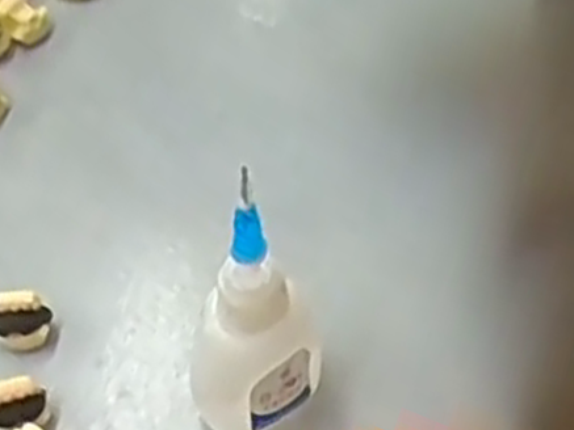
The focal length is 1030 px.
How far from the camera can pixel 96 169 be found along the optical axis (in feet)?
1.109

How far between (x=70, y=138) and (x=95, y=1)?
0.062m

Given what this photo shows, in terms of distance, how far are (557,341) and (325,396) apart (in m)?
0.746

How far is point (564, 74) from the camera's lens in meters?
0.691

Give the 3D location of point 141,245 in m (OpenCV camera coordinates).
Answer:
(-0.044, 0.010, 0.322)

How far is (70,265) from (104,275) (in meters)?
0.010

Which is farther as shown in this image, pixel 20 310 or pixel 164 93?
pixel 164 93

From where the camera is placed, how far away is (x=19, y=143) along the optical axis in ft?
1.139

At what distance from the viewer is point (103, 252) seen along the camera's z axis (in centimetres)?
31.8

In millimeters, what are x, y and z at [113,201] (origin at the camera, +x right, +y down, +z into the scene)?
(-53, -4, 327)

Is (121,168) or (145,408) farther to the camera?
(121,168)

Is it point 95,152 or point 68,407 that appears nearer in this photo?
point 68,407

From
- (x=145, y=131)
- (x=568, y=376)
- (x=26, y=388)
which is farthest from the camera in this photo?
(x=568, y=376)

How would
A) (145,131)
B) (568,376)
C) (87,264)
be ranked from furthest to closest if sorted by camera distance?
(568,376) > (145,131) > (87,264)

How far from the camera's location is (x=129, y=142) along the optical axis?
1.136 ft

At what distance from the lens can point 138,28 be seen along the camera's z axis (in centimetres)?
38.0

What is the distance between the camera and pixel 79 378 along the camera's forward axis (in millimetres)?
297

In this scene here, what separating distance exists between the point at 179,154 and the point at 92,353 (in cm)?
7.6

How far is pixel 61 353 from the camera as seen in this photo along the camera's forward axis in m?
0.300

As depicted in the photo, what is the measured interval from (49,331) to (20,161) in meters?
0.068

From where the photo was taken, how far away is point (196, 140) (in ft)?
1.141

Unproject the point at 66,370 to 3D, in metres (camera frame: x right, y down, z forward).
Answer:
(-0.062, 0.044, 0.298)
